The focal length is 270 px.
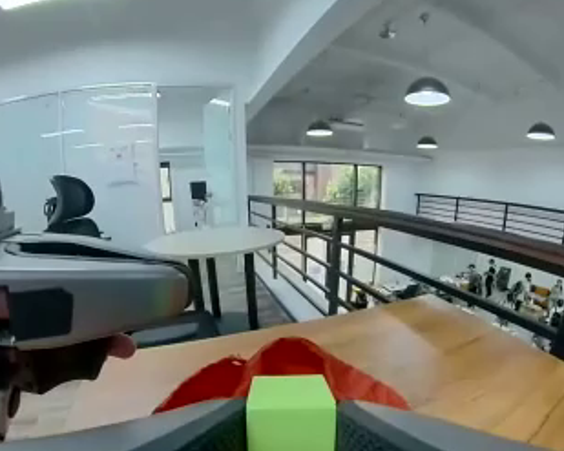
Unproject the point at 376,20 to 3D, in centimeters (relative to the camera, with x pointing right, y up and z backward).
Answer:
(122.7, 280.4, -329.0)

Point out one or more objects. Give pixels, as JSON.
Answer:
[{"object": "green block", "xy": [291, 426]}]

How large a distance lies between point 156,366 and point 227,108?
11.454 ft

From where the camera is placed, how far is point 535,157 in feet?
14.861

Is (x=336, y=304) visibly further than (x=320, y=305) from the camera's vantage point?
No

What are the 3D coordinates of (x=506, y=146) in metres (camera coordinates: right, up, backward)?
(4.826, 1.887, -5.019)

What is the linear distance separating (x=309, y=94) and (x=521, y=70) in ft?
13.879

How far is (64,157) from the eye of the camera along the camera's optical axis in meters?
2.851

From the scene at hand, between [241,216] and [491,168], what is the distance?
580.6cm

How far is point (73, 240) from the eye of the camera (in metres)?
0.143

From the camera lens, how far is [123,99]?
300.2cm

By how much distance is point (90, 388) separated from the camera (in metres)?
0.438

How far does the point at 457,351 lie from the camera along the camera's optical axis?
52.6cm

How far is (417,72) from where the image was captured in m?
4.657

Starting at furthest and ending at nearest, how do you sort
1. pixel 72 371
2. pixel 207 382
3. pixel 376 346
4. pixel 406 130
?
pixel 406 130 → pixel 376 346 → pixel 207 382 → pixel 72 371

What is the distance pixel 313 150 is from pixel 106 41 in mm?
4817

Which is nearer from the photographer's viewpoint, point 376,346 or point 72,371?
point 72,371

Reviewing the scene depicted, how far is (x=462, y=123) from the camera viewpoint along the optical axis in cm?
582.4
